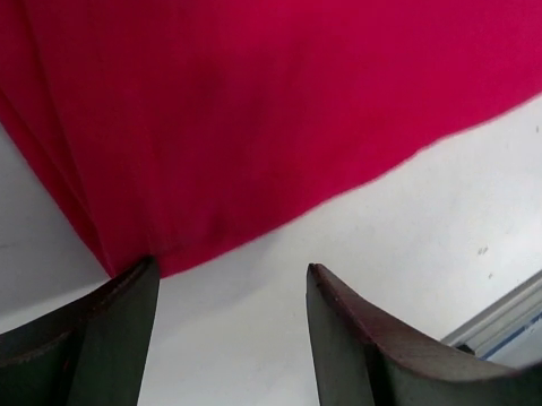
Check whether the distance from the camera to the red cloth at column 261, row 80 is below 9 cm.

no

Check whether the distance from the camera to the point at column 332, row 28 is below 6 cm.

no

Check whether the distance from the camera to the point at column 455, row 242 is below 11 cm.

no

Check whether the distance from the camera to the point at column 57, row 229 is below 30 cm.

yes

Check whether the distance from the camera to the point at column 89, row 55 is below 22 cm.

yes

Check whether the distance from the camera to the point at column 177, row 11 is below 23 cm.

yes

